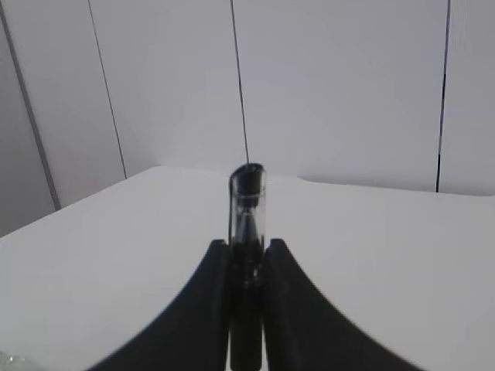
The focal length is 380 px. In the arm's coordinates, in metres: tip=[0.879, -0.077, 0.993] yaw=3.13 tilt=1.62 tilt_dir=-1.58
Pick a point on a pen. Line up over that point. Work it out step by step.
Pen: at (247, 231)
Spot straight below the gripper: (245, 250)
Offset right in the image ≈ 0.002 m
Offset up in the image ≈ -0.009 m (measured parallel to the ground, though from here the point appears above the landing spot)
Image right, in the arm's axes = (cos(yaw), sin(yaw)) = (cos(3.13), sin(3.13)) = (-1.000, 0.012)
Image up, in the arm's axes = (-sin(yaw), cos(yaw)) = (-0.012, -1.000)
Move = offset right × image right + offset up × image up = 0.002 × (-1.000, 0.012) + (-0.009) × (-0.012, -1.000) = (-0.002, 0.009) m
Goal = tip + move = (0.879, -0.077) + (-0.002, 0.009) = (0.877, -0.068) m
Length of the move = √((-0.002)² + 0.009²) = 0.009 m
Already lined up (within 0.02 m)? 0.009 < 0.02, so yes
